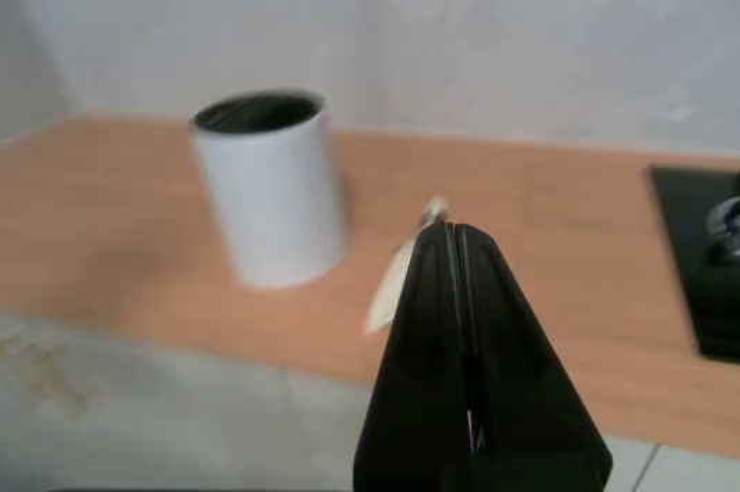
would the holder at pixel 270,186 be more than 9 cm across
Options: No | Yes

Yes

Need the holder at pixel 270,186's length.
Options: 22.7 cm | 13.4 cm | 38.3 cm

22.7 cm

